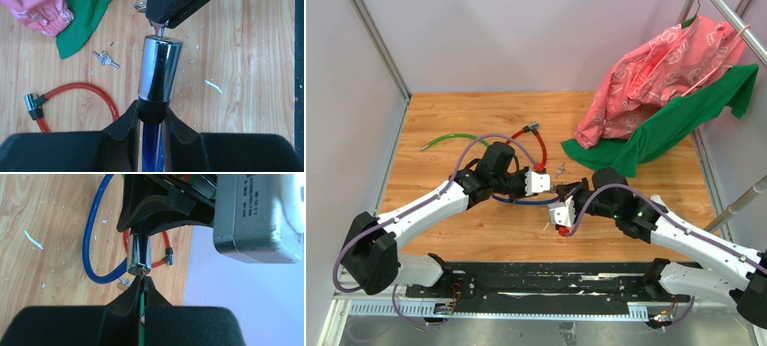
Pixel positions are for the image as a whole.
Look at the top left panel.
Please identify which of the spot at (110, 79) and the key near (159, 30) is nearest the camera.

the key near (159, 30)

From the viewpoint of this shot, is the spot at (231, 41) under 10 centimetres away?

no

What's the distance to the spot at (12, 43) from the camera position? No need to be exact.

41 centimetres

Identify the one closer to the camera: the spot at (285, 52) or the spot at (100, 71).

the spot at (285, 52)

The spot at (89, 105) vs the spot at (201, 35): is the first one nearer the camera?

no

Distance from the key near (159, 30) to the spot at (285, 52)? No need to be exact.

23 centimetres

